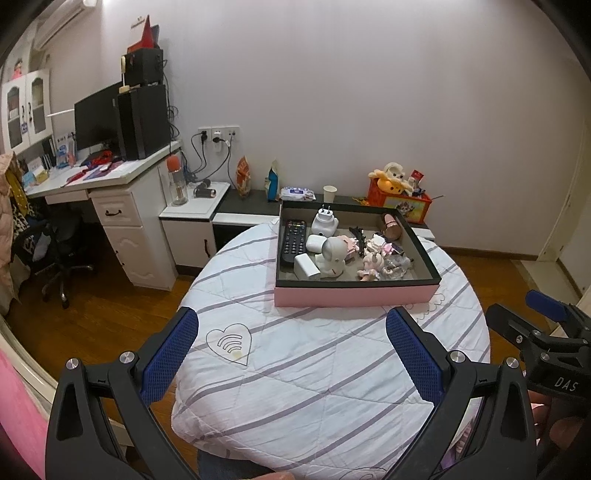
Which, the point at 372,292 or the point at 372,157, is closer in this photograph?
the point at 372,292

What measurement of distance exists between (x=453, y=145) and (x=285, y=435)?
63.23 inches

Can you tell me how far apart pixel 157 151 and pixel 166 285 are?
750 millimetres

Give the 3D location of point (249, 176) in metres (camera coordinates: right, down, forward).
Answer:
(-0.230, -0.377, 1.237)

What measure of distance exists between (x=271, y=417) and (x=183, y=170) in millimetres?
1361

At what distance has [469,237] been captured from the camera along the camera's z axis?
4.895 feet

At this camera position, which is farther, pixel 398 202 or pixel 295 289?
pixel 398 202

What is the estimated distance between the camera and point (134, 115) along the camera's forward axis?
745 mm

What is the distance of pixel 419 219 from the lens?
1142 mm

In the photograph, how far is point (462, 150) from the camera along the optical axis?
108.3 centimetres

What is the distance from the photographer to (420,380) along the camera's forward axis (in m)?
0.07

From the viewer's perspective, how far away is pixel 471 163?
112.2cm

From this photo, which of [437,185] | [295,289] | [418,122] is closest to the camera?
[295,289]

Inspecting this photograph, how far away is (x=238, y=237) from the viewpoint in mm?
477

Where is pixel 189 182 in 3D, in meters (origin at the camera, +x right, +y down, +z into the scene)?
(-0.626, -0.372, 1.283)

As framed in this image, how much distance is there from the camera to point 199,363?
258mm

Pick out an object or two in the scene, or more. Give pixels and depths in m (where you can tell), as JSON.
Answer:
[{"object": "office chair", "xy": [63, 255]}, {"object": "white striped quilt", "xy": [314, 369], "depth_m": 0.265}, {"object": "red toy crate", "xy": [399, 199], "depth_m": 1.082}, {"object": "black remote", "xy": [292, 240], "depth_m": 0.447}, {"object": "shallow pink box", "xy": [355, 296], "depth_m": 0.333}, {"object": "white desk", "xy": [111, 177], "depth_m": 0.728}]

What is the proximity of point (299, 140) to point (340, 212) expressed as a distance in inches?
32.52
